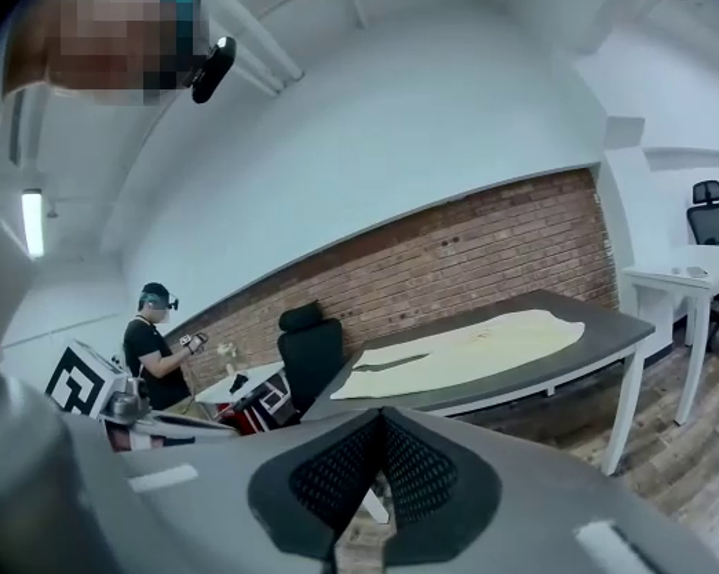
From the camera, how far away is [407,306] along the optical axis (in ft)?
4.231

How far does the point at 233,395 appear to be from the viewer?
1.166 meters

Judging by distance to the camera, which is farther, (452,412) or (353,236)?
(353,236)

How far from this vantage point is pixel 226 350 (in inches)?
68.56

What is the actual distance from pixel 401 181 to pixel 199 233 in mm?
1780

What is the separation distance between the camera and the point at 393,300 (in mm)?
1314

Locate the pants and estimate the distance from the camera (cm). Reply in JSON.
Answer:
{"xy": [475, 344], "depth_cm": 69.6}

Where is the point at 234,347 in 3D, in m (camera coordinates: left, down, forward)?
(1.213, 0.560, 1.822)

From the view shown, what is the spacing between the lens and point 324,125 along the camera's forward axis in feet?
3.961

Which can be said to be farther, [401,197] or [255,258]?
[255,258]

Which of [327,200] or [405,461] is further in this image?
[327,200]

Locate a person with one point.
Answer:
(157, 350)

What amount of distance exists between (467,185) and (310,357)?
141.8 cm

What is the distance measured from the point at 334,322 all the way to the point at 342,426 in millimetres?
1283

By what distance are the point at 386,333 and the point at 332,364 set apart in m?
0.404

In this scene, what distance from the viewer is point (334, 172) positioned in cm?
122.1

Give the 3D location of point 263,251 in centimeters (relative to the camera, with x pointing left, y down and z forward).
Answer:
(68.5, -26.1, 144.1)

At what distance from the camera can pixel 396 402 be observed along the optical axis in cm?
56.2

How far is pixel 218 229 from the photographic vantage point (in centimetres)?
157.2
